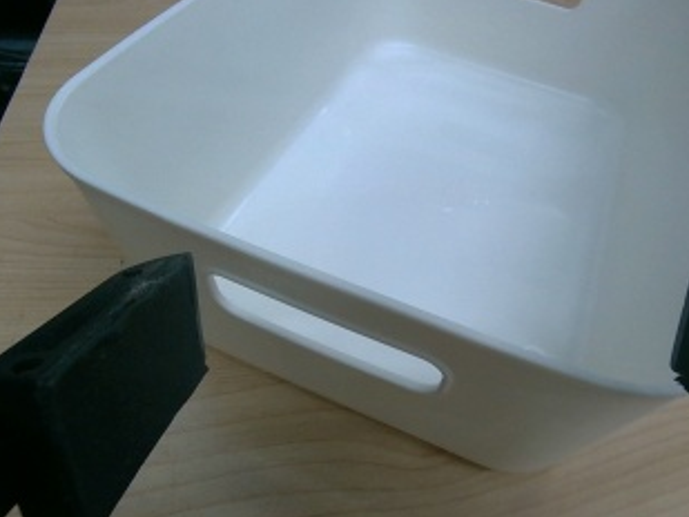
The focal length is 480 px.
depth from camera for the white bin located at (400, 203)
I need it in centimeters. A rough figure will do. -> I'd say 25 centimeters.
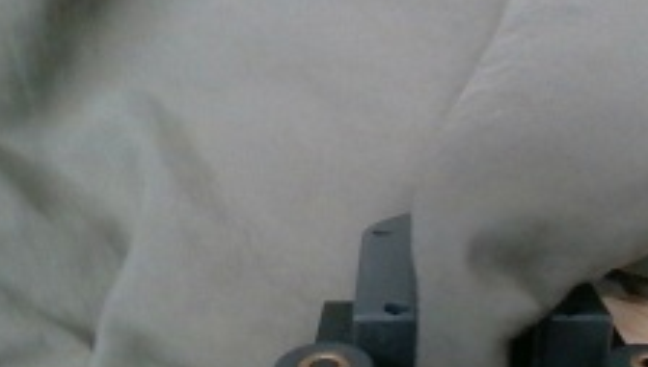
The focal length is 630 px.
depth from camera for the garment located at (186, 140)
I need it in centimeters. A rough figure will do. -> I'd say 15 centimeters.
